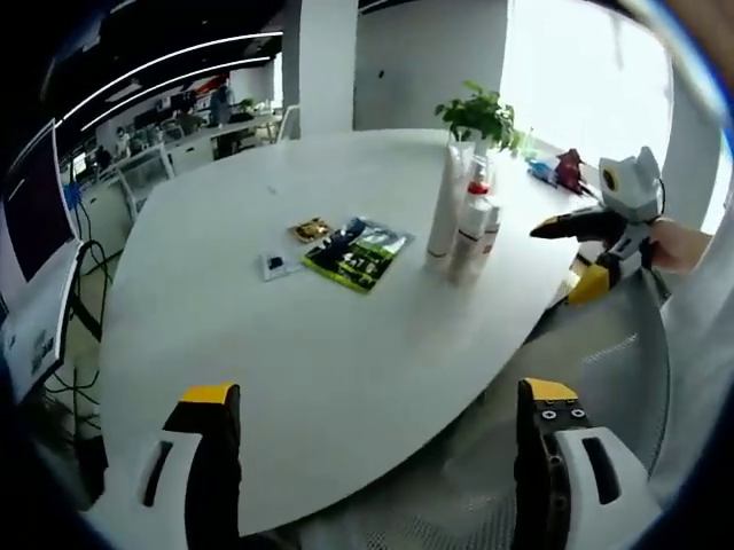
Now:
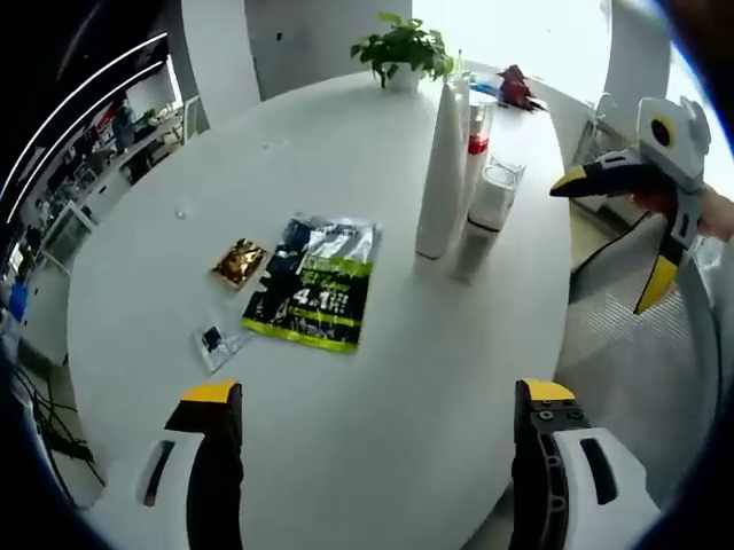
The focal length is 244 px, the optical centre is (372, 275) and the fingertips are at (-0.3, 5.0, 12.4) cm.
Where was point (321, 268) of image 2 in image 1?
[365, 247]
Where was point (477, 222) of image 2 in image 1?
[463, 232]
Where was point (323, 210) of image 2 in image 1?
[379, 218]
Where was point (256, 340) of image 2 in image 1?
[307, 271]
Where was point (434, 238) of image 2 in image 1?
[439, 242]
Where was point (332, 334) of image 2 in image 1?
[358, 281]
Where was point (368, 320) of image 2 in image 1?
[383, 282]
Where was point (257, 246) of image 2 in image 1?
[326, 224]
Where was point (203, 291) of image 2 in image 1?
[276, 237]
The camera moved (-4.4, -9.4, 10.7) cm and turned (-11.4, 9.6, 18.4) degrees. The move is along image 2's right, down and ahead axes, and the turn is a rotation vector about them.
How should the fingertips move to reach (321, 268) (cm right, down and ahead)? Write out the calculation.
In image 1: (365, 247)
Lens distortion: small
With the camera's turn undone = (365, 247) rotated by (11.4, -9.6, -18.4) degrees = (306, 206)
Parallax in y = 206 − 268 = -62 px
Pixels from centre = 206 − 275 = -69 px
Depth = (focal length × move down − pixels from centre × move ahead) ÷ parallax = (244 × (-9.4) − (-69) × 10.7) ÷ (-62) = (-2293.6 − (-738.3)) ÷ (-62) = -1555.3 ÷ (-62) = 25.1 cm
Right of the camera = (x − centre x) × depth ÷ focal length = (321 − 372) × 25.1 ÷ 244 = -5.2 cm
Down from the camera = (y − centre y) × depth ÷ focal length = (268 − 275) × 25.1 ÷ 244 = -0.7 cm
From the fingertips = (right, down, depth) − fingertips = (-5.2, -0.7, 25.1) − (-0.3, 5.0, 12.4) = (-4.9, -5.7, 12.7) cm
Would the fingertips close on that exact spot? no
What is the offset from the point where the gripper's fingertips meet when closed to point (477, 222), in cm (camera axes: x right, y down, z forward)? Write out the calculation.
In image 1: (463, 232)
Lens distortion: small
With the camera's turn undone = (463, 232) rotated by (11.4, -9.6, -18.4) degrees = (398, 162)
Parallax in x = 398 − 477 = -79 px
Pixels from centre = 398 − 372 = 26 px
Depth = (focal length × move right − pixels from centre × move ahead) ÷ parallax = (244 × (-4.4) − 26 × 10.7) ÷ (-79) = (-1073.6 − 278.2) ÷ (-79) = -1351.8 ÷ (-79) = 17.1 cm
Right of the camera ≈ 8.0 cm
Down from the camera ≈ -4.0 cm
From the fingertips = (right, down, depth) − fingertips = (8.0, -4.0, 17.1) − (-0.3, 5.0, 12.4) = (8.3, -9.0, 4.7) cm
Would the fingertips close on that exact spot? no
